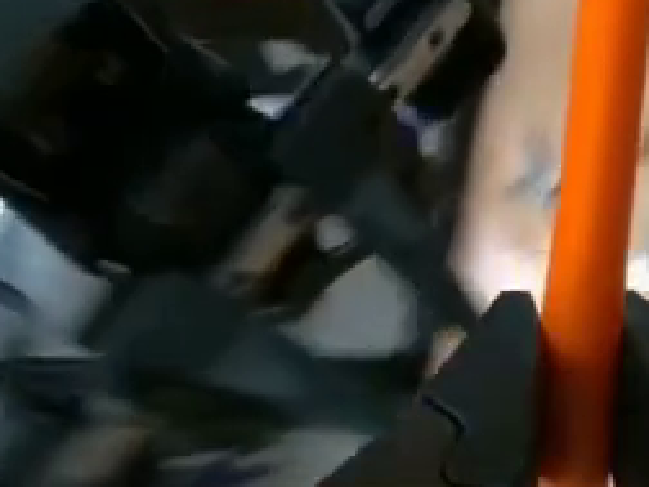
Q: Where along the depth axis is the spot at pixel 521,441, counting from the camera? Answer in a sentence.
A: The depth of the spot at pixel 521,441 is 65 millimeters.
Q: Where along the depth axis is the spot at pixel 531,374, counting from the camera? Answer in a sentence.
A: The depth of the spot at pixel 531,374 is 77 millimeters.
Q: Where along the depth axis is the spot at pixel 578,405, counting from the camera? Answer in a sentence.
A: The depth of the spot at pixel 578,405 is 83 millimeters.
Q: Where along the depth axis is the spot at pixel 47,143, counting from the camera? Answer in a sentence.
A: The depth of the spot at pixel 47,143 is 191 millimeters.
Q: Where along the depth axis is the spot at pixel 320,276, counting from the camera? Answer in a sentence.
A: The depth of the spot at pixel 320,276 is 232 millimeters.
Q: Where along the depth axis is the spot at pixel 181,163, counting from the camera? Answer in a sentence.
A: The depth of the spot at pixel 181,163 is 212 millimeters.
